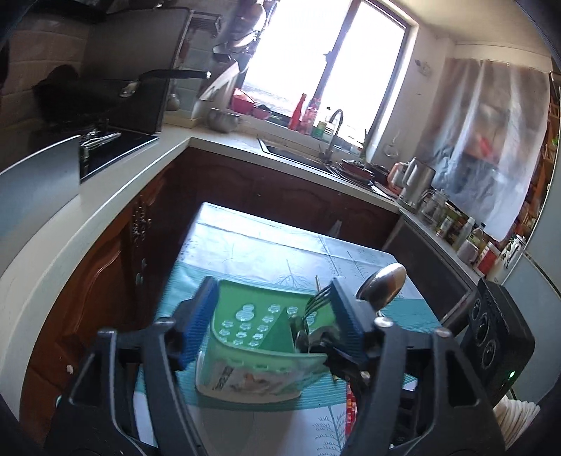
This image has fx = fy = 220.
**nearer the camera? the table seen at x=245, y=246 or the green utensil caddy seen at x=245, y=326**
green utensil caddy

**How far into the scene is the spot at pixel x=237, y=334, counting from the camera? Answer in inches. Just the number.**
8.0

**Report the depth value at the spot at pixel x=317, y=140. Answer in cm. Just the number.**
136.5

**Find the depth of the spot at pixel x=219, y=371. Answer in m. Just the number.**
0.137

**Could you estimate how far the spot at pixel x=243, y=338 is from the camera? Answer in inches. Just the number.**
8.3

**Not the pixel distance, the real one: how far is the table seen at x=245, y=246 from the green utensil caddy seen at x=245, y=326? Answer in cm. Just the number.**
27.2

